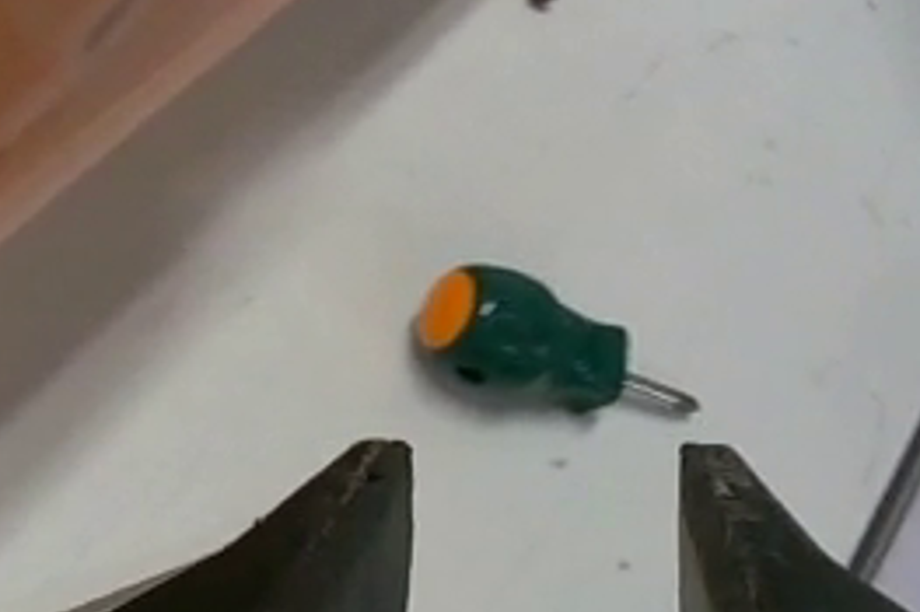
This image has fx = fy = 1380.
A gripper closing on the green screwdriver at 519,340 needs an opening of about 2.9 centimeters.
